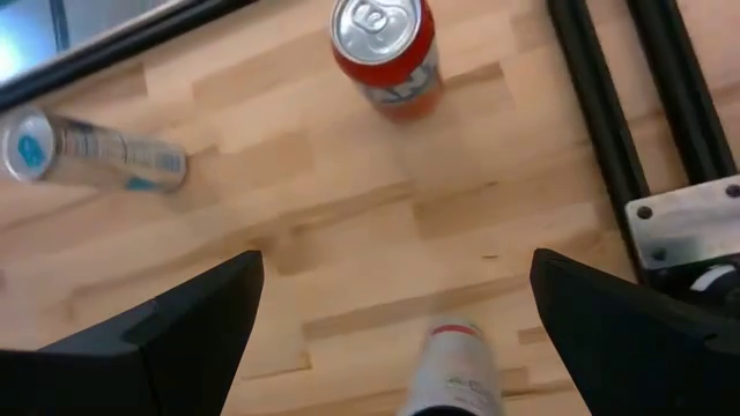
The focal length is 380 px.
Tell me the gap between the fingertips and the red can near (387, 52). Answer in millimetres. No need to be exact. Tell me briefly.
Answer:
157mm in a straight line.
For a student exercise: find the displacement, in the gripper frame, from the fingertips to the white can near (450, 370). Answer in millimetres. No need to be exact. Tell me briefly.
Answer:
34mm right, 101mm down and 67mm forward to get there.
what's the side-to-side gap from the fingers to the blue can near (94, 150)
Answer in millimetres. No need to be exact. Tell me briefly.
Answer:
224mm left or so.
How far ahead along the tool axis is the blue can near (94, 150) from the TCP (millimetres)? No need to be exact. Tell me briefly.
Answer:
189mm forward.
